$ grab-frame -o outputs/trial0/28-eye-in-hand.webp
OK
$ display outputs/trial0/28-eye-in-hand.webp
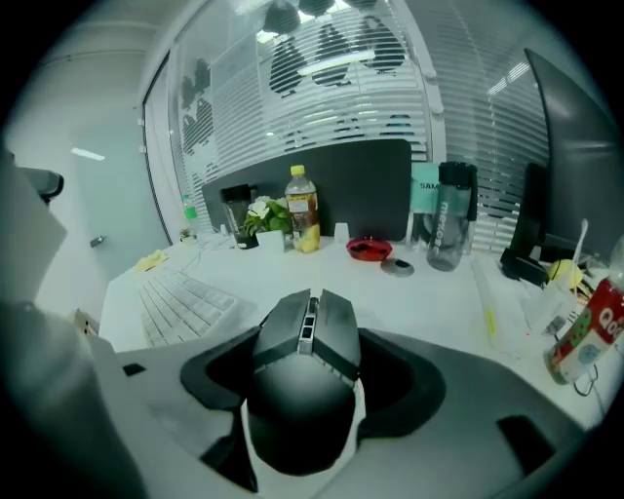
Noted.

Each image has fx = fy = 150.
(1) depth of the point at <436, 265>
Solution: 24.3 cm
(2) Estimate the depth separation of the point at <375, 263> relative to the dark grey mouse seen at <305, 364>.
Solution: 22.1 cm
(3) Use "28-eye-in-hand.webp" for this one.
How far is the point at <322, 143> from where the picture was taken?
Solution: 36.0 cm
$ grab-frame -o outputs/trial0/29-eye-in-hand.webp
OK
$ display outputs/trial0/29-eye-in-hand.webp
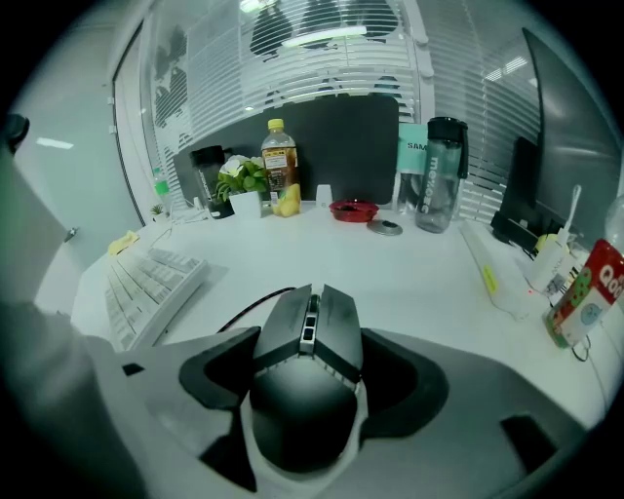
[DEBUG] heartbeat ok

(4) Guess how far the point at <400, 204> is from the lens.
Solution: 29.3 cm
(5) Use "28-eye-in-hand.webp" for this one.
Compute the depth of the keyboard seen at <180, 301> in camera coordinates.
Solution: 18.8 cm
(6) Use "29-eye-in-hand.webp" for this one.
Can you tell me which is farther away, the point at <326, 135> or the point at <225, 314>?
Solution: the point at <326, 135>
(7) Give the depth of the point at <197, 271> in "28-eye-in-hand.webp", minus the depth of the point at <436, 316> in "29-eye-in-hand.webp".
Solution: 23.9 cm
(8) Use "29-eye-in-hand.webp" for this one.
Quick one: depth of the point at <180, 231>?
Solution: 33.8 cm
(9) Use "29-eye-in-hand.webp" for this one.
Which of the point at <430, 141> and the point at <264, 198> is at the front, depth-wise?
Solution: the point at <430, 141>
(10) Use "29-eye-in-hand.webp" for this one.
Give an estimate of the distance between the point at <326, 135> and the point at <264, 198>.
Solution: 20.1 cm
